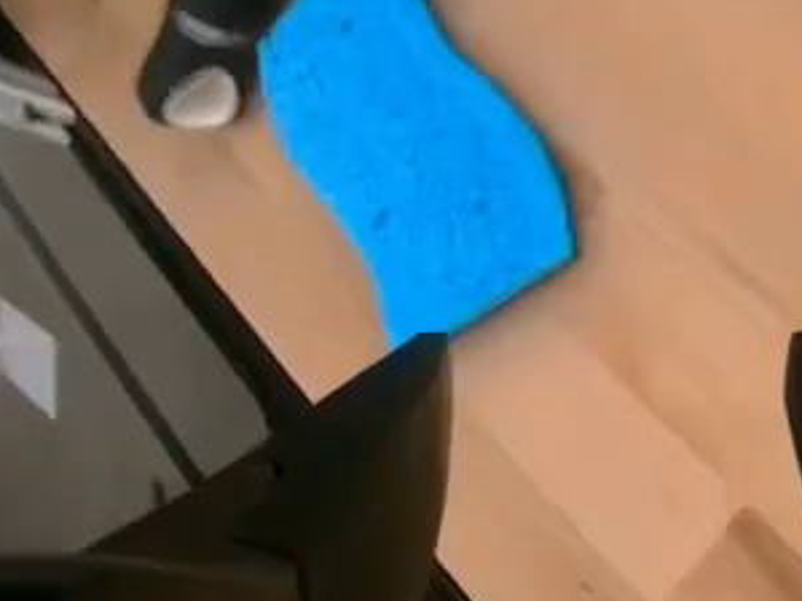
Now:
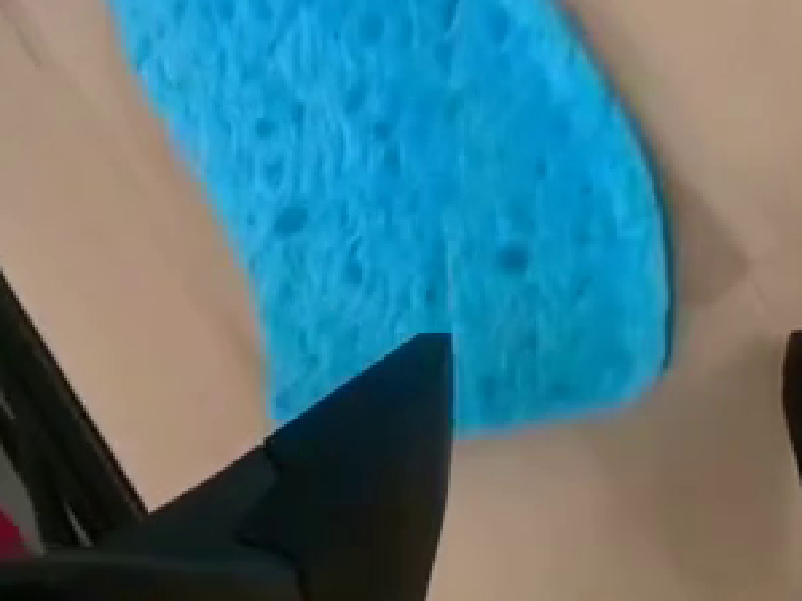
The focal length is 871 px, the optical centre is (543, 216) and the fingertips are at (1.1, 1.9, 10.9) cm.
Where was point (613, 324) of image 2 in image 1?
[537, 229]
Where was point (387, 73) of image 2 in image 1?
[415, 130]
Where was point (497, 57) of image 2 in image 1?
[457, 108]
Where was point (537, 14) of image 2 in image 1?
[476, 83]
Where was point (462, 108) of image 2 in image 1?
[446, 138]
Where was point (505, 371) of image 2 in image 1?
[488, 265]
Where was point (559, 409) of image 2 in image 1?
[517, 280]
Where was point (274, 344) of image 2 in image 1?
[382, 290]
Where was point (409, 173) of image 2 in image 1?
[428, 178]
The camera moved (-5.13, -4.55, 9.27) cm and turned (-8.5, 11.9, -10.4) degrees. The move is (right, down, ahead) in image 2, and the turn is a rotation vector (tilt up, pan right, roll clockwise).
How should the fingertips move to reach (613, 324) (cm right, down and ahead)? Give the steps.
In image 1: (537, 229)
Lens distortion: small
Corrected for the turn = (537, 229) rotated by (8.5, -11.9, 10.4) degrees = (363, 80)
Parallax in x = 363 - 613 = -250 px
Pixels from centre = 363 - 543 = -180 px
Depth = (focal length × move right - pixels from centre × move ahead) / parallax = (871 × (-5.13) - (-180) × 9.27) / (-250) = (-4468.23 - (-1668.6)) / (-250) = -2799.63 / (-250) = 11.2 cm
Right of the camera = (x - centre x) × depth / focal length = (613 - 543) × 11.2 / 871 = 0.9 cm
Down from the camera = (y - centre y) × depth / focal length = (324 - 216) × 11.2 / 871 = 1.4 cm
Offset = (right, down, depth) - fingertips = (0.9, 1.4, 11.2) - (1.1, 1.9, 10.9) = (-0.2, -0.5, 0.3) cm
Would closing now pinch that exact spot? yes
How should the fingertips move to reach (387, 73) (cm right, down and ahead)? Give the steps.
In image 1: (415, 130)
Lens distortion: small
Corrected for the turn = (415, 130) rotated by (8.5, -11.9, 10.4) degrees = (247, -53)
Parallax in x = 247 - 387 = -140 px
Pixels from centre = 247 - 543 = -296 px
Depth = (focal length × move right - pixels from centre × move ahead) / parallax = (871 × (-5.13) - (-296) × 9.27) / (-140) = (-4468.23 - (-2743.92)) / (-140) = -1724.31 / (-140) = 12.3 cm
Right of the camera = (x - centre x) × depth / focal length = (387 - 543) × 12.3 / 871 = -2.2 cm
Down from the camera = (y - centre y) × depth / focal length = (73 - 216) × 12.3 / 871 = -2.0 cm
Offset = (right, down, depth) - fingertips = (-2.2, -2.0, 12.3) - (1.1, 1.9, 10.9) = (-3.3, -3.9, 1.4) cm
Would closing now pinch that exact spot? no
